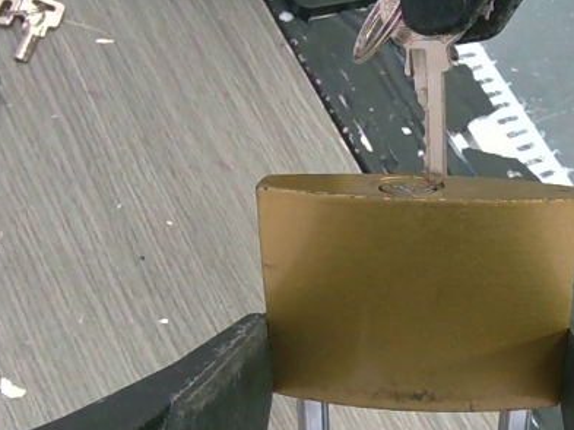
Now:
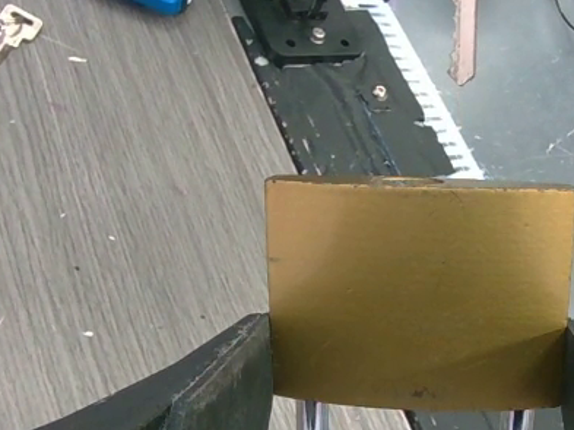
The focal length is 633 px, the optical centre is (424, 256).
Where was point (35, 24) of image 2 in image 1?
[58, 9]
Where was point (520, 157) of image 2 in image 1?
[560, 85]
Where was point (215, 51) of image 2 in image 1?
[238, 13]
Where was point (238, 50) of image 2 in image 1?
[261, 8]
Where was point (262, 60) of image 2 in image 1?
[287, 15]
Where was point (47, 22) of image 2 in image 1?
[68, 5]
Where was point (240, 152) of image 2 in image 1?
[279, 118]
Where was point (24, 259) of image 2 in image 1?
[91, 255]
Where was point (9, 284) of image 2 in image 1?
[82, 281]
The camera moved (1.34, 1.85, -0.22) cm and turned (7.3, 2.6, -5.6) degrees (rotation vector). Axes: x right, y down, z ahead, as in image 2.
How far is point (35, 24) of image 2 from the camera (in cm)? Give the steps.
In image 1: (58, 9)
Lens distortion: small
Without the rotation = (58, 9) rotated by (-7.3, -2.6, 5.6) degrees = (58, 58)
Shift in y = 58 - 24 = 34 px
Pixels from centre = 58 - 256 = -198 px
Depth = (focal length * move down - pixels from centre * move ahead) / shift = (633 * 1.85 - (-198) * (-0.22)) / 34 = (1171.05 - 43.56) / 34 = 1127.49 / 34 = 33.2 cm
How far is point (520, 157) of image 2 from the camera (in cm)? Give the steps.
In image 1: (560, 85)
Lens distortion: small
Without the rotation = (560, 85) rotated by (-7.3, -2.6, 5.6) degrees = (539, 182)
Shift in y = 182 - 157 = 25 px
Pixels from centre = 182 - 256 = -74 px
Depth = (focal length * move down - pixels from centre * move ahead) / shift = (633 * 1.85 - (-74) * (-0.22)) / 25 = (1171.05 - 16.28) / 25 = 1154.77 / 25 = 46.2 cm
